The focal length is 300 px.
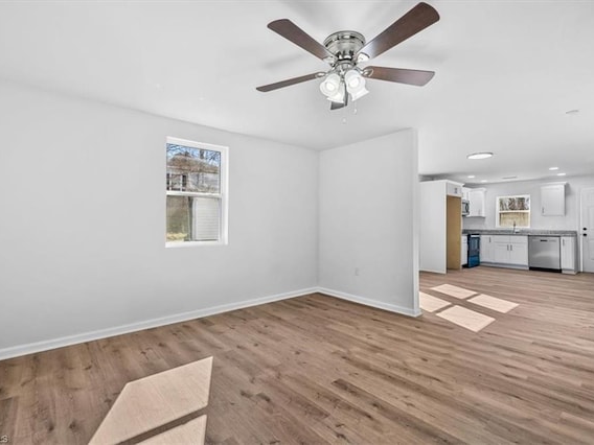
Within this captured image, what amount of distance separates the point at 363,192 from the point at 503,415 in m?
3.20

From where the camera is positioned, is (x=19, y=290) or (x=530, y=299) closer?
(x=19, y=290)

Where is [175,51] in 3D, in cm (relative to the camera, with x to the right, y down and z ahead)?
(-93, -130, 227)

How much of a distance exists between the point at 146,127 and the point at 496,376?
13.8 feet

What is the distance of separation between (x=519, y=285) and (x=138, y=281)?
669cm

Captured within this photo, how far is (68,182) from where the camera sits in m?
2.99

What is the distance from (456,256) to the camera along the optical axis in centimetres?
786

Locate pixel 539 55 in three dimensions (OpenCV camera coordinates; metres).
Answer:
(1.84, -1.27, 2.26)

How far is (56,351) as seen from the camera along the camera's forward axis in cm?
284

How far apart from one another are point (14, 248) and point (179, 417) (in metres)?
2.25

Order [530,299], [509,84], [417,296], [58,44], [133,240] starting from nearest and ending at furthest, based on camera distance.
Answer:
[58,44], [509,84], [133,240], [417,296], [530,299]

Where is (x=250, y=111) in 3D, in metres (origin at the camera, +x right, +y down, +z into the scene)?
(-0.53, -1.28, 3.43)

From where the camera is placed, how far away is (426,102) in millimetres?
3181

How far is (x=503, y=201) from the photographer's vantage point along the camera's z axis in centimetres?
902

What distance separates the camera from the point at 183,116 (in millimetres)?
3588

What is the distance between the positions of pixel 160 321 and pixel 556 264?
29.8 feet

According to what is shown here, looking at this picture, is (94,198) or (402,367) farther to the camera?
(94,198)

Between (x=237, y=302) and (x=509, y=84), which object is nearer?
(x=509, y=84)

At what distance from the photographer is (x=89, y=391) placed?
86.3 inches

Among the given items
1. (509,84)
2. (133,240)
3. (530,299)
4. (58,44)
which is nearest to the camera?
(58,44)

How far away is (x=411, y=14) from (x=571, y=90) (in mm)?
2508

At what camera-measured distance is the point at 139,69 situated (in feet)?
8.30

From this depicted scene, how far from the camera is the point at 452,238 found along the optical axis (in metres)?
8.09
